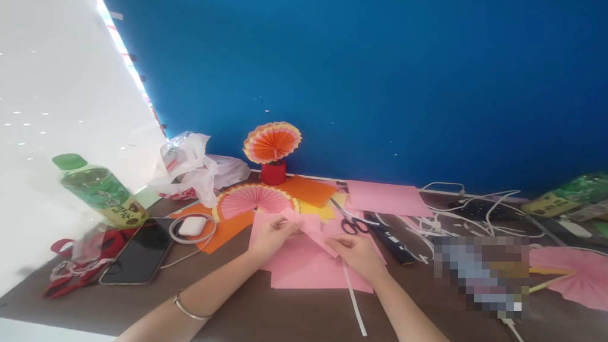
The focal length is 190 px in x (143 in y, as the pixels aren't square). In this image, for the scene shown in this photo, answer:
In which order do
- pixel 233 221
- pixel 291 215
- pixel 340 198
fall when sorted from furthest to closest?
pixel 340 198 > pixel 233 221 > pixel 291 215

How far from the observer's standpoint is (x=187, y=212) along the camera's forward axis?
0.409 meters

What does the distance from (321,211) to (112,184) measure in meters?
0.417

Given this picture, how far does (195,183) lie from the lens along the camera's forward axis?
1.294 feet

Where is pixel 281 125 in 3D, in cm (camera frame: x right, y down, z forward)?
(-4.8, -12.6, 41.0)

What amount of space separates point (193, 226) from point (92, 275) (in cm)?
16.8

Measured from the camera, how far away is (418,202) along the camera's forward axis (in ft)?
1.819

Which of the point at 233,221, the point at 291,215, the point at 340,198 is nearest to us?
the point at 291,215

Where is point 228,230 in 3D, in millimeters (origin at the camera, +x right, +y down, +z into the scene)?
(-160, 168, 379)

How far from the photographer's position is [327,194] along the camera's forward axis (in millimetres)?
530

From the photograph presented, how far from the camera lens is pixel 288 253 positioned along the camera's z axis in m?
0.353

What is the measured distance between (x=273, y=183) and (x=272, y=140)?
179 mm

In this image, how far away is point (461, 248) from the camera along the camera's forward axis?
426 millimetres

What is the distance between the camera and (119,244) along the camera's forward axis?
318 millimetres

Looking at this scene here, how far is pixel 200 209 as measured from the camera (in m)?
0.420

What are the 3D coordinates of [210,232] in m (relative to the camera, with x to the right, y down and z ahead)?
(-0.195, 0.169, 0.370)

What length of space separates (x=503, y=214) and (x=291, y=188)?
1.890 feet

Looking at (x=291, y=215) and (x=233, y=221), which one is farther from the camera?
(x=233, y=221)

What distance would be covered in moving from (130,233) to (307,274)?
0.359 metres

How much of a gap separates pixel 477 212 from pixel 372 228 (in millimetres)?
317

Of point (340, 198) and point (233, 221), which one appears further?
point (340, 198)

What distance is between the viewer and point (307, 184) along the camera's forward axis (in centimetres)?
55.8
